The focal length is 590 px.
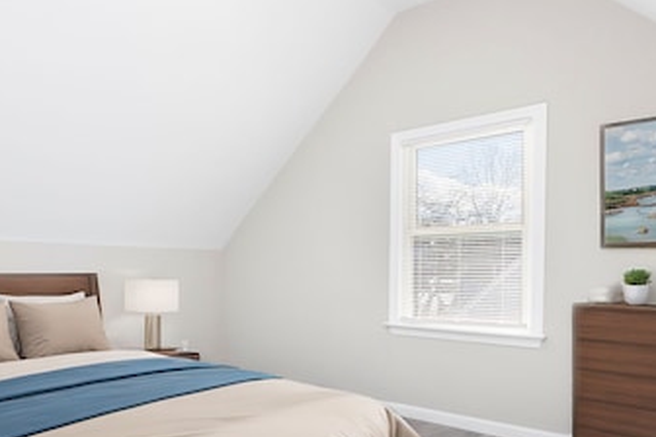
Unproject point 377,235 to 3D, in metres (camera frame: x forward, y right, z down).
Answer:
(4.61, 0.35, 0.14)

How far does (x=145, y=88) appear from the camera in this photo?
370cm

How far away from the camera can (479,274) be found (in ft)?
13.9

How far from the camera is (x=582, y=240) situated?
3794 mm

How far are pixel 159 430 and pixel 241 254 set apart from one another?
3.42 meters

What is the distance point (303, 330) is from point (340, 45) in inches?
88.4

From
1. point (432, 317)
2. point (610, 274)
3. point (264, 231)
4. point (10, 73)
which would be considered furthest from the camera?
point (264, 231)

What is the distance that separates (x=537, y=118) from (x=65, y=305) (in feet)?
10.5

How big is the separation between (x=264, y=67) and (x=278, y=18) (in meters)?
0.36

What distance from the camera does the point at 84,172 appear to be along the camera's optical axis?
390cm

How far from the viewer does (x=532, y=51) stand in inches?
160

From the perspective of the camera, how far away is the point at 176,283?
14.9ft

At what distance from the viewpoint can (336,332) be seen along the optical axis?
4742 mm

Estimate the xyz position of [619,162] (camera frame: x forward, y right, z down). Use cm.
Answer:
(370, 160, -29)

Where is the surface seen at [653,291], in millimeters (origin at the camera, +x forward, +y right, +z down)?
(3556, 1750, 428)

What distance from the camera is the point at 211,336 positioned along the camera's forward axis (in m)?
5.36

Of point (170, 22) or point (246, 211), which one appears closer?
point (170, 22)

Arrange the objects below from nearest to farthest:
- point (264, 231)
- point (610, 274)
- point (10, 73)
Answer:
point (10, 73) < point (610, 274) < point (264, 231)

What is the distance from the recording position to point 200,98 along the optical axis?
406cm

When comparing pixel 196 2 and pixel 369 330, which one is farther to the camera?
pixel 369 330

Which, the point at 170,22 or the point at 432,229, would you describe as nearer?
the point at 170,22

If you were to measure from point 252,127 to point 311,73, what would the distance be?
0.59m

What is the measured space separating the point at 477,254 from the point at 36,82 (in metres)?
3.03
